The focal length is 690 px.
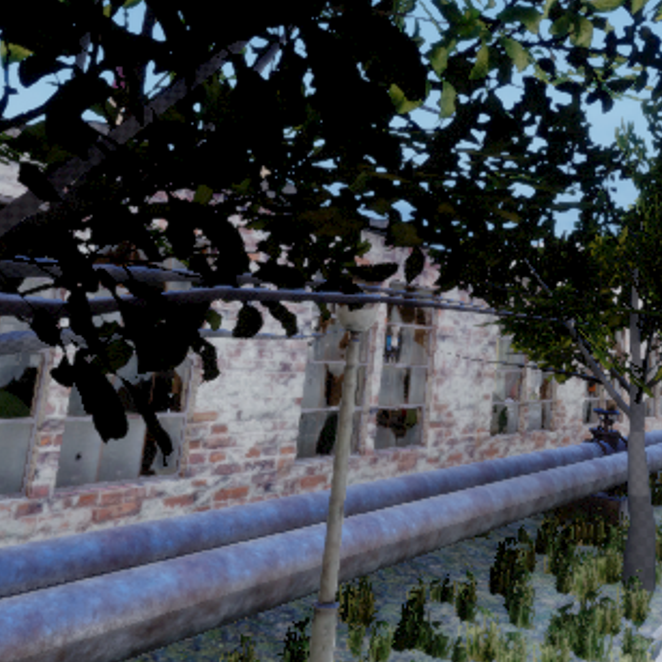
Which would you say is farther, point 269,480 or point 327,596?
point 269,480

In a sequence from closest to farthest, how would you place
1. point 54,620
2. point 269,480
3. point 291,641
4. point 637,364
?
point 54,620 < point 291,641 < point 637,364 < point 269,480

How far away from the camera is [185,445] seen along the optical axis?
980cm

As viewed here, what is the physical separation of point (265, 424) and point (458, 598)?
12.4 feet

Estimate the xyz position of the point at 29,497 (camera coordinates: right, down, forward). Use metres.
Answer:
(-3.16, 1.71, 8.31)

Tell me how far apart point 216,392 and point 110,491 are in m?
1.77

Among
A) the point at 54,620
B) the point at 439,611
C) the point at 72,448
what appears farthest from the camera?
the point at 72,448

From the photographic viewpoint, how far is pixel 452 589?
8906 millimetres

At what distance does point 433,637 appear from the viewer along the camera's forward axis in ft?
26.0

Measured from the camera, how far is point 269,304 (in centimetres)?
289

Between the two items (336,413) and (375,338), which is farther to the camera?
(336,413)

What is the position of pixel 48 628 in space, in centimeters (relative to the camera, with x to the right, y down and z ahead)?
(-170, 181, 492)

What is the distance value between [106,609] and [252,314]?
3.20 meters

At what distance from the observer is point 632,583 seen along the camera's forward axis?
8875 mm

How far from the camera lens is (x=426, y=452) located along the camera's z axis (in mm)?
13988

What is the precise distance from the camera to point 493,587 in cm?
928

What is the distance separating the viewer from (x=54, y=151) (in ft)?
8.41

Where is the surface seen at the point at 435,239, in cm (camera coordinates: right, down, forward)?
(42, -37, 267)

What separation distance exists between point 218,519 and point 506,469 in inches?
236

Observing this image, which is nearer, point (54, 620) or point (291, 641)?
point (54, 620)

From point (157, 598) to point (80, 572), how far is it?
101 cm

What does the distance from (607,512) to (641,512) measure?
3578 millimetres

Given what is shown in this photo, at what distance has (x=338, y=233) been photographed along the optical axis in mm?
1798
